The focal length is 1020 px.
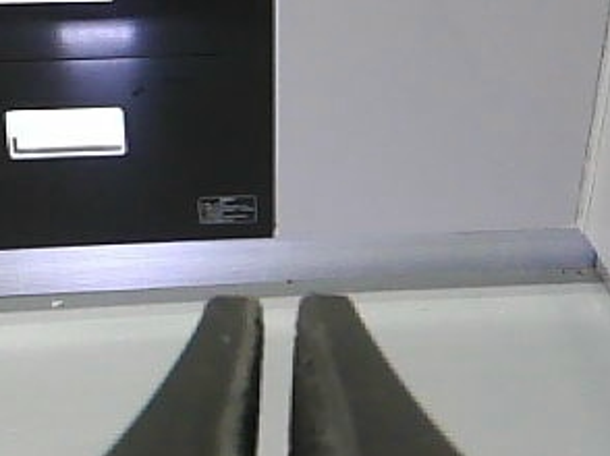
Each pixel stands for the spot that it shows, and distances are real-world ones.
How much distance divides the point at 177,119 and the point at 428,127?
0.364 m

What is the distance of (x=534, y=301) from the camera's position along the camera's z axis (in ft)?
5.304

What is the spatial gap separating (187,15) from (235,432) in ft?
4.352

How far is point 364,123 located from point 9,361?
0.630m

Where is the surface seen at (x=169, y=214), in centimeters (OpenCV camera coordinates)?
(-20.4, -1.9, 155.6)

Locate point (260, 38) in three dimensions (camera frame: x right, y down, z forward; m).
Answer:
(-0.061, -0.259, 1.399)

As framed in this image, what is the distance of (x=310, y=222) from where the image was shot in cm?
158.6

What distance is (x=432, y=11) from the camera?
1.397 metres

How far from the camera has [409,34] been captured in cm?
141.5

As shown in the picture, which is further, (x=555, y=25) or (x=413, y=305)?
(x=413, y=305)

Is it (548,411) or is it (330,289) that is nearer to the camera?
(548,411)

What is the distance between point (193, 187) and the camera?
1.531 metres

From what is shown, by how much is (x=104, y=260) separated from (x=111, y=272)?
1.00 inches

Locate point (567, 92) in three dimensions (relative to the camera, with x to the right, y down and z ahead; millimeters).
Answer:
(377, -195, 1487)

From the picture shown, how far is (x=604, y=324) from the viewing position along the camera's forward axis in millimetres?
1569

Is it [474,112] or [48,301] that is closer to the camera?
[474,112]

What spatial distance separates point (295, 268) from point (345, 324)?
1.529m

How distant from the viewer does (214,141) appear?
148.9 centimetres

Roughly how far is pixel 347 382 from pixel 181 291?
1552 millimetres

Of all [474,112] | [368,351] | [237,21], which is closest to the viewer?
[368,351]

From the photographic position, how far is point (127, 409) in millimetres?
1440

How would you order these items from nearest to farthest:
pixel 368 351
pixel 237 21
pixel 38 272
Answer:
pixel 368 351 < pixel 237 21 < pixel 38 272

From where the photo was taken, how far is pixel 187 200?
60.79 inches
